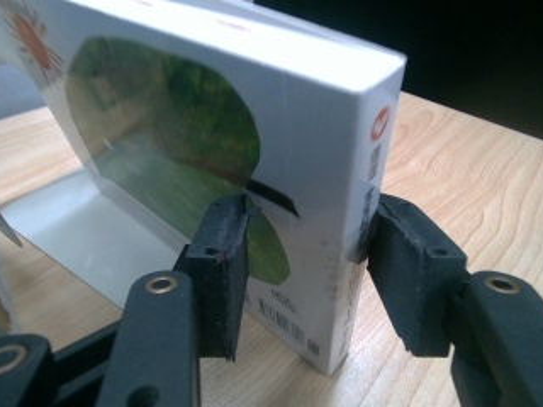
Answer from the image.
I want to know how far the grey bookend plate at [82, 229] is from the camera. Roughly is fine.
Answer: Maybe 21 centimeters.
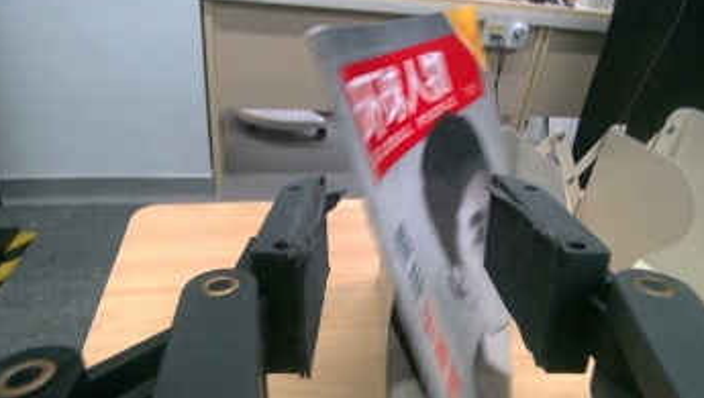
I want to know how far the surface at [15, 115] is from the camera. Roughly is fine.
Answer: Maybe 138 centimeters.
